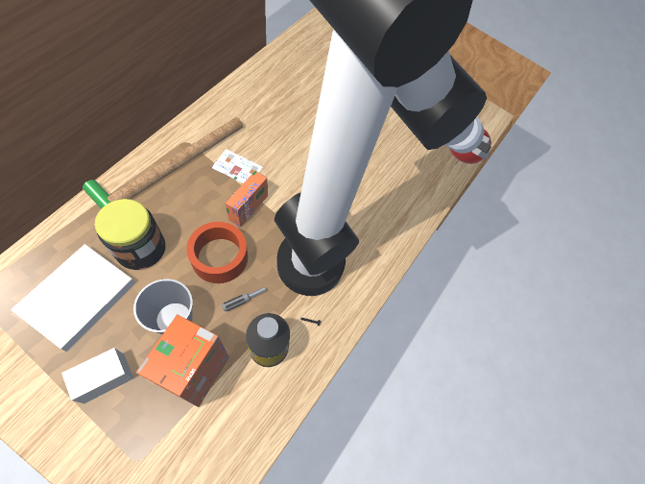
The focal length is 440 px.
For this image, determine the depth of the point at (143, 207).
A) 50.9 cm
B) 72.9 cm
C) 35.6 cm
B) 72.9 cm
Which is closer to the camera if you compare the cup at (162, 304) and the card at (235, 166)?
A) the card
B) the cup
B) the cup
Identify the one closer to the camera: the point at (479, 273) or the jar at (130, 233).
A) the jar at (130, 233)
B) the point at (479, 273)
A) the jar at (130, 233)
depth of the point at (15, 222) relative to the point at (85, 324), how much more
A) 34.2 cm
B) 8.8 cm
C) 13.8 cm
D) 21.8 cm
A) 34.2 cm
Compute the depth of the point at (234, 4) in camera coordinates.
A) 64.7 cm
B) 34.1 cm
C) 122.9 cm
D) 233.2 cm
C) 122.9 cm
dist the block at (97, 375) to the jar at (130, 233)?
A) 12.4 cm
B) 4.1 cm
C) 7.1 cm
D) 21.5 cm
D) 21.5 cm
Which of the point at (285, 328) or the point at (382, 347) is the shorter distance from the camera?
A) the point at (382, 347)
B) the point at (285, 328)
B) the point at (285, 328)
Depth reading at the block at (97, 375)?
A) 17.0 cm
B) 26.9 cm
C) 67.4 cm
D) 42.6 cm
C) 67.4 cm
